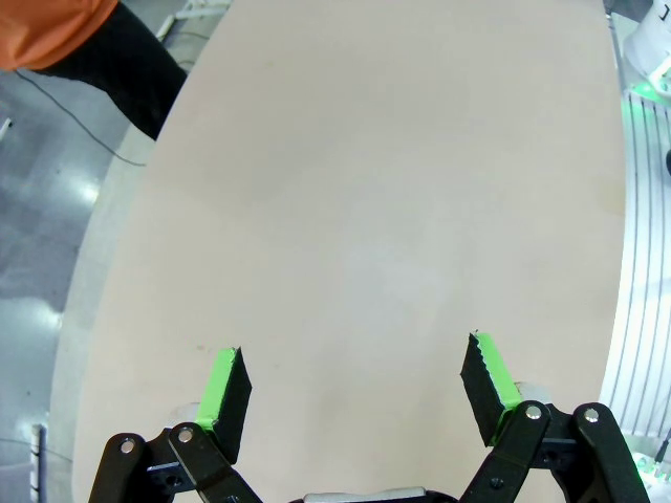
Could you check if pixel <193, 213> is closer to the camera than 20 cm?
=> No
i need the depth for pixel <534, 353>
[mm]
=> 336 mm, roughly.
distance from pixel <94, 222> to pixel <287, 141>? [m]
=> It comes to 1.526 m.
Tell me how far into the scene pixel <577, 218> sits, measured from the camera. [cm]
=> Around 35.6 cm.
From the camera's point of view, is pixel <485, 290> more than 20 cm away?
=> Yes
